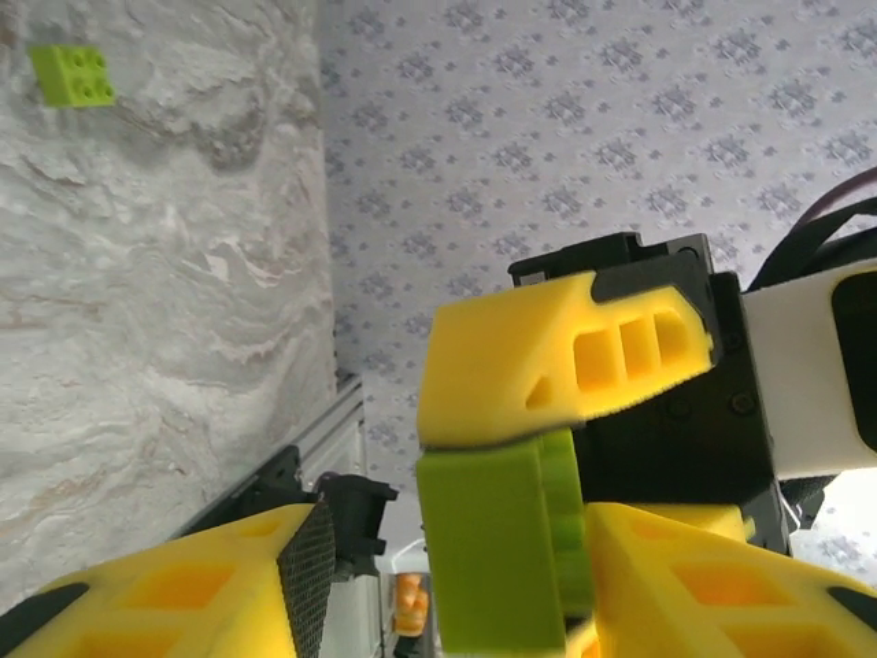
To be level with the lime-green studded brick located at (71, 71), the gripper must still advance 26.6 cm.
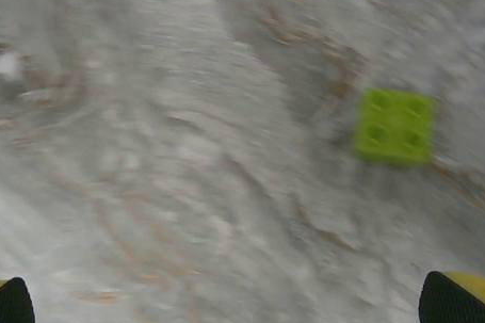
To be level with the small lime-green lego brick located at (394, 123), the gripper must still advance 10.8 cm.
